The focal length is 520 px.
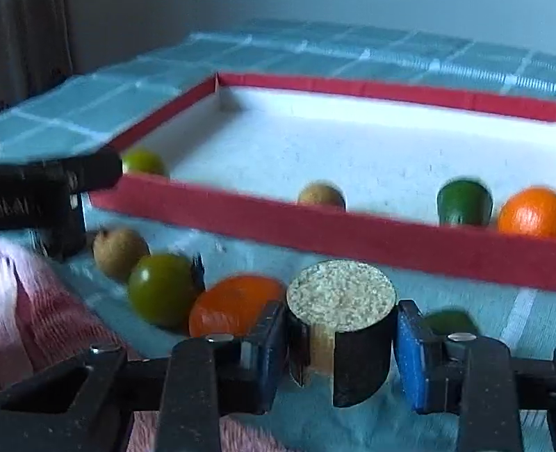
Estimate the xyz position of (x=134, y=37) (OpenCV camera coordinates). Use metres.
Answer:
(-0.332, -0.415, 1.090)

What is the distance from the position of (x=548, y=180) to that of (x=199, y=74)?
1.308 ft

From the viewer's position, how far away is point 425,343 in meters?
0.100

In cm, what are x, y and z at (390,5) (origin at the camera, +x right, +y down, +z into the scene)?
(20.0, -40.1, 87.5)

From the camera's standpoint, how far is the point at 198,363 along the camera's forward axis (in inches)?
3.41

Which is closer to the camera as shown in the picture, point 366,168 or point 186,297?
point 186,297

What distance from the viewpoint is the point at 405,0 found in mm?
860

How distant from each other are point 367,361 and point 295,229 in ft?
0.464

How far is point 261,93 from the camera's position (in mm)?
438

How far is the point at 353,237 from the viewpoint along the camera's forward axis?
253 millimetres

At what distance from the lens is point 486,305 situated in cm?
22.5

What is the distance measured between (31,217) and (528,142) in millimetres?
339

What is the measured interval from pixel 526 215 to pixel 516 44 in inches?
29.39

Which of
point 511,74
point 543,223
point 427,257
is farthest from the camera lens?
point 511,74

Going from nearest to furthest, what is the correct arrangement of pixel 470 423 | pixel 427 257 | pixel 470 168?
pixel 470 423
pixel 427 257
pixel 470 168

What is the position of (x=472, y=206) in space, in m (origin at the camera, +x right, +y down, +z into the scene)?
(0.100, -0.009, 0.256)

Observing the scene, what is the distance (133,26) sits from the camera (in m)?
1.076

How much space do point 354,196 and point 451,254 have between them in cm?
9.4

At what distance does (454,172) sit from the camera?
1.096 ft

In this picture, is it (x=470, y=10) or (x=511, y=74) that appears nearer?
(x=511, y=74)

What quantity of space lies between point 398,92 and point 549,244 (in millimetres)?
217

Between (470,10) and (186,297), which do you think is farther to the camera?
(470,10)

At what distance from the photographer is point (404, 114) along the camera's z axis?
0.394 m
